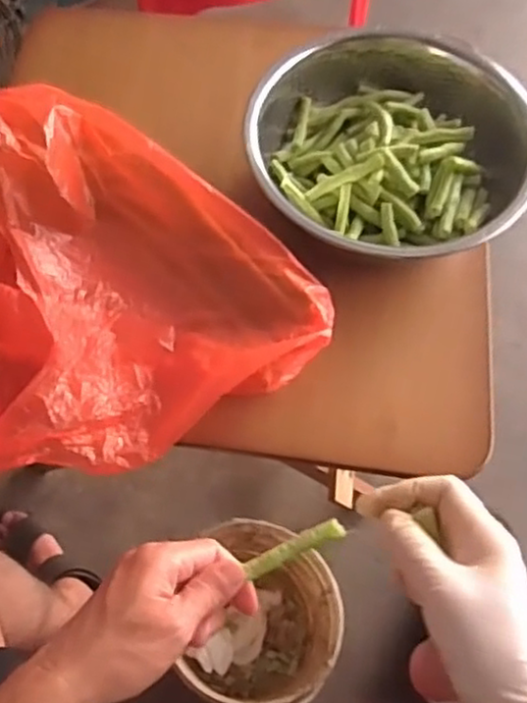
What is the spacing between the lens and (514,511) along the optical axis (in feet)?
3.26

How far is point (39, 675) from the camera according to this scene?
357mm

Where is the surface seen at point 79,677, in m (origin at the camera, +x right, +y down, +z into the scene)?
(-0.102, 0.178, 0.361)

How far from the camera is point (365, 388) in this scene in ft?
1.87

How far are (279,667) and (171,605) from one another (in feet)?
1.90

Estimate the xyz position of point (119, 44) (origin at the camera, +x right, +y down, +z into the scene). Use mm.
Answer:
(-159, -325, 724)

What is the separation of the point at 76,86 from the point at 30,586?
49.4 cm

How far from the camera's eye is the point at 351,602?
3.040ft

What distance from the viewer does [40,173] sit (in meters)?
0.52

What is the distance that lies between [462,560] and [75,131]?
419 millimetres

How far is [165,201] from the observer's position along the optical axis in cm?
56.6

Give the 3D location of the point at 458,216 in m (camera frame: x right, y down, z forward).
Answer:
(0.155, -0.111, 0.606)

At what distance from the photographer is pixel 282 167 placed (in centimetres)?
64.6

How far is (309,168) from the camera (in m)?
0.65

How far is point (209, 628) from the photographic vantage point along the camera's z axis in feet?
1.37
